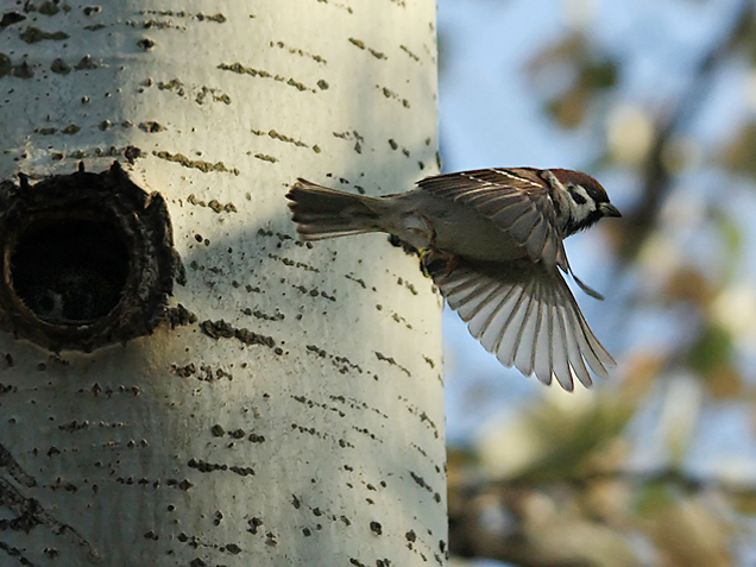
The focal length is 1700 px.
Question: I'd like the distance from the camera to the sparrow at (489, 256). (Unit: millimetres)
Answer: 774 millimetres.

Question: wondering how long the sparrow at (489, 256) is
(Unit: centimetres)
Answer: 16.1 centimetres.

